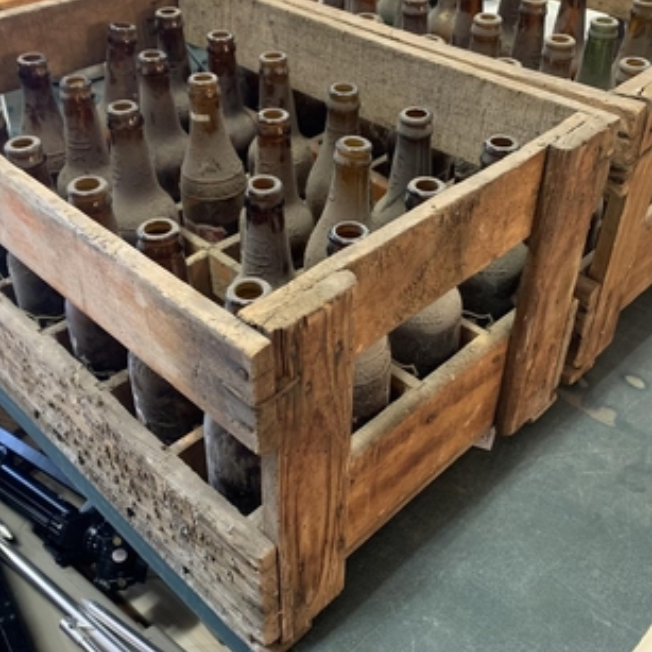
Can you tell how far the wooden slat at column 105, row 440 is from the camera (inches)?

Looks like 39.1 inches.

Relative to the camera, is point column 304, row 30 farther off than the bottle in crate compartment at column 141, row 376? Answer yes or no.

Yes.

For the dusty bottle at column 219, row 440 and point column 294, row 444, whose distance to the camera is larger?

The dusty bottle at column 219, row 440 is further.

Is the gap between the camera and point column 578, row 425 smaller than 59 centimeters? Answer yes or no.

No.

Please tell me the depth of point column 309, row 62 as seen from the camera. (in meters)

Depth: 1.177 meters.

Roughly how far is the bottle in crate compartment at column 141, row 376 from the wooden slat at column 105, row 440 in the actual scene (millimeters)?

Roughly 61 millimeters.

